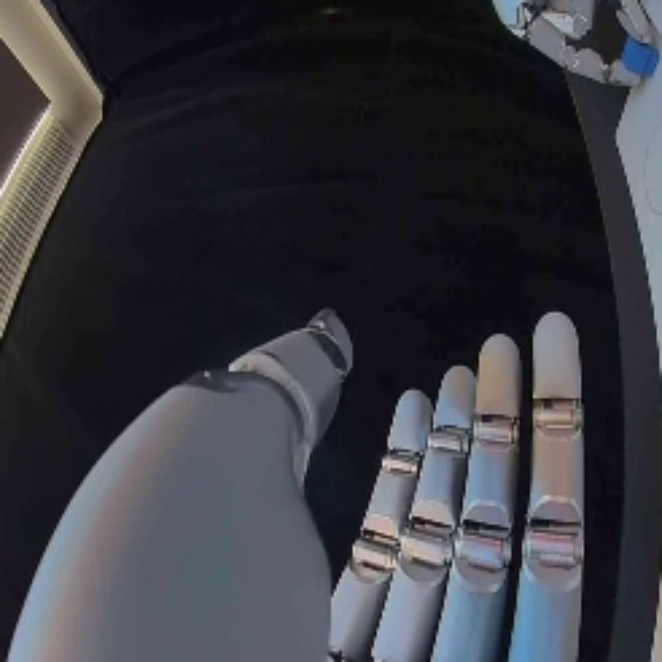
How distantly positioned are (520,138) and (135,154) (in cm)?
122.8

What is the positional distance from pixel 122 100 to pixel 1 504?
1513mm

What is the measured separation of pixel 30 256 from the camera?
1.159m

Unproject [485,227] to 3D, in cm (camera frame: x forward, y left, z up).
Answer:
(75.0, -32.3, 18.6)

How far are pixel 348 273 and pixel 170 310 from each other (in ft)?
1.379

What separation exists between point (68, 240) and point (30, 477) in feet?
2.327

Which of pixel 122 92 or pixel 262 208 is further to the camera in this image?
pixel 122 92

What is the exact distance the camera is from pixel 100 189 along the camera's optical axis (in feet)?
3.917

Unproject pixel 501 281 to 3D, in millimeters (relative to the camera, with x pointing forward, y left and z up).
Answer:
(691, -332, 90)

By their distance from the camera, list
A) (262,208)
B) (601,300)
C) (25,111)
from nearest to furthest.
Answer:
(601,300) < (262,208) < (25,111)

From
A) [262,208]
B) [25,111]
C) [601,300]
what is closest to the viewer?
[601,300]

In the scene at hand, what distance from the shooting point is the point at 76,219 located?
116.3 centimetres

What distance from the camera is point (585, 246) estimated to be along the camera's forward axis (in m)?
0.689

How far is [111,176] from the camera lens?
1.211 metres

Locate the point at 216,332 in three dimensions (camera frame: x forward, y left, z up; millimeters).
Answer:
(771, 244, 3)

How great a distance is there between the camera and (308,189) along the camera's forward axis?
89.4cm

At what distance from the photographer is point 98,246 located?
1.039 meters

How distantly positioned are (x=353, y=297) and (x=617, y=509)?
1.838 feet

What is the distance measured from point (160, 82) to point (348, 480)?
158.2 cm

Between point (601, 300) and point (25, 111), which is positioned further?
point (25, 111)

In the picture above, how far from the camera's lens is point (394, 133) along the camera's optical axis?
923mm

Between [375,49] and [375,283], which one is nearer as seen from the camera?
[375,283]

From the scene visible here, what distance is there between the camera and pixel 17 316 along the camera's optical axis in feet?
3.384
